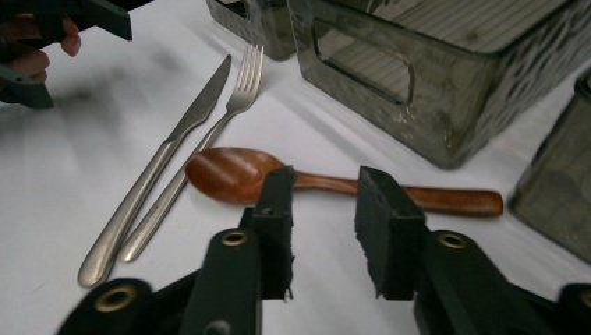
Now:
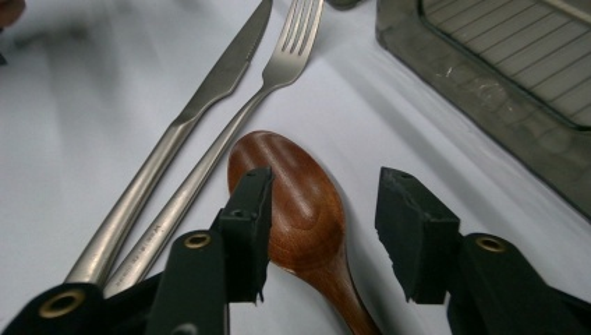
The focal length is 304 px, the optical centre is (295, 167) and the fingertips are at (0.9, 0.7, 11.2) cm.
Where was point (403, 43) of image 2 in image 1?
[317, 76]
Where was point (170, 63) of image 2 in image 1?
[158, 107]
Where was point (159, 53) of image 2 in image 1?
[149, 101]
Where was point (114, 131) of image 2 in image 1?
[119, 155]
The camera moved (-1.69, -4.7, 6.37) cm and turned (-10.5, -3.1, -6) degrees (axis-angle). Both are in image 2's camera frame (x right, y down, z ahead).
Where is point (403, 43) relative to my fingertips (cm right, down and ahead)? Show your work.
Match in image 1: (317, 76)
Lens distortion: small
With the camera's turn undone = (317, 76) rotated by (10.5, 3.1, 6) degrees = (349, 14)
Disparity in x = 349 - 403 = -54 px
Pixels from centre = 349 - 295 = 54 px
Depth = (focal length * move right - pixels from centre * move ahead) / disparity = (304 * (-1.69) - 54 * 6.37) / (-54) = (-513.76 - 343.98) / (-54) = -857.74 / (-54) = 15.9 cm
Right of the camera = (x - centre x) * depth / focal length = (403 - 295) * 15.9 / 304 = 5.6 cm
Down from the camera = (y - centre y) * depth / focal length = (43 - 167) * 15.9 / 304 = -6.5 cm
Offset = (right, down, depth) - fingertips = (5.6, -6.5, 15.9) - (0.9, 0.7, 11.2) = (4.7, -7.2, 4.7) cm
Would the fingertips close on that exact spot? no
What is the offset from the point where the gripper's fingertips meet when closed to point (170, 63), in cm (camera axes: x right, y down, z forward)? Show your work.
Match in image 1: (158, 107)
Lens distortion: small
With the camera's turn undone = (158, 107) rotated by (10.5, 3.1, 6) degrees = (180, 34)
Disparity in y = 34 - 63 = -29 px
Pixels from centre = 34 - 167 = -133 px
Depth = (focal length * move down - pixels from centre * move ahead) / disparity = (304 * (-4.7) - (-133) * 6.37) / (-29) = (-1428.8 - (-847.21)) / (-29) = -581.59 / (-29) = 20.1 cm
Right of the camera = (x - centre x) * depth / focal length = (170 - 295) * 20.1 / 304 = -8.3 cm
Down from the camera = (y - centre y) * depth / focal length = (63 - 167) * 20.1 / 304 = -6.9 cm
Offset = (right, down, depth) - fingertips = (-8.3, -6.9, 20.1) - (0.9, 0.7, 11.2) = (-9.2, -7.6, 8.9) cm
Would the fingertips close on that exact spot? no
